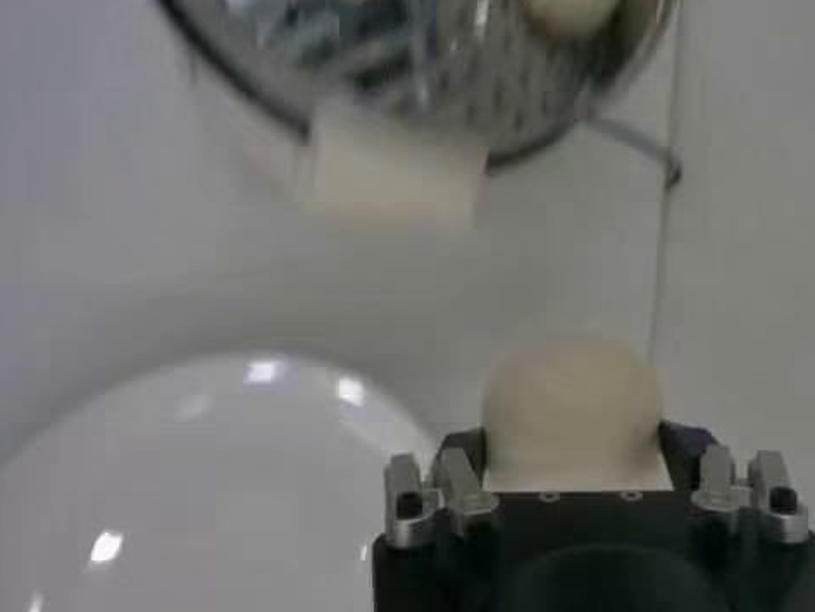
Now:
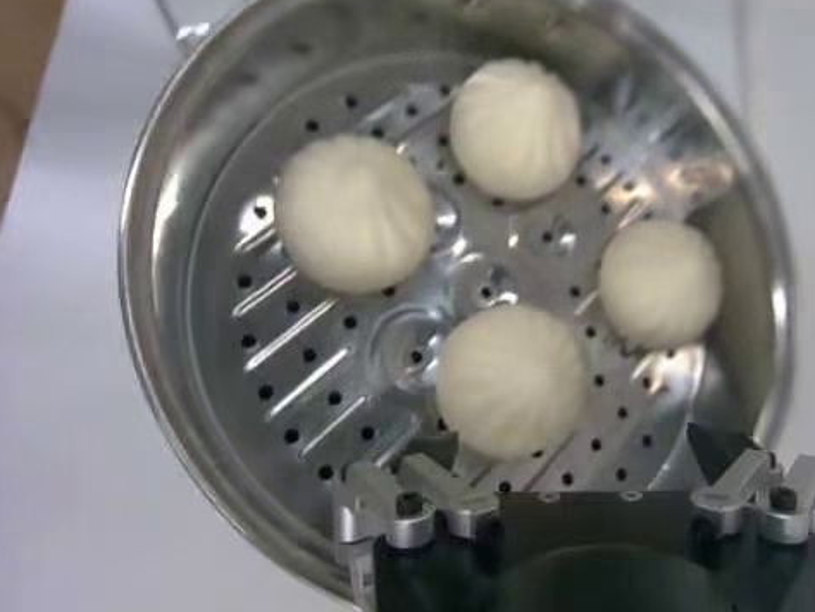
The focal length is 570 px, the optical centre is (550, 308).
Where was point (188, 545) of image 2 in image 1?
[119, 176]
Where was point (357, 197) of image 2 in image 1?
out of view
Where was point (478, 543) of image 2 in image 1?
on the gripper
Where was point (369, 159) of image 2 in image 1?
out of view
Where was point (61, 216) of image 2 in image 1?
out of view
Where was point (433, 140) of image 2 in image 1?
out of view
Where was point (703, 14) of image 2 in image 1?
out of view
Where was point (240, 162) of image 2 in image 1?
out of view
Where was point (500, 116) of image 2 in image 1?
out of view
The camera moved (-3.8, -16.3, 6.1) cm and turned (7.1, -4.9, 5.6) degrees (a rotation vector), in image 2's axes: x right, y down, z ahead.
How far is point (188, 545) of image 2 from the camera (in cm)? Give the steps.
In image 1: (119, 176)
Lens distortion: small
Corrected for the turn = (119, 176) rotated by (-7.1, 4.9, -5.6) degrees = (190, 291)
Parallax in y = 291 - 545 = -254 px
Pixels from centre = 291 - 308 = -17 px
Depth = (focal length × move down - pixels from centre × move ahead) / parallax = (570 × (-16.3) - (-17) × 6.1) / (-254) = (-9291 - (-103.7)) / (-254) = -9187.3 / (-254) = 36.2 cm
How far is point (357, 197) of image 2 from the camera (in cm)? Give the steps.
In image 1: out of view, so can't triangulate
Estimated depth ≈ 24.6 cm
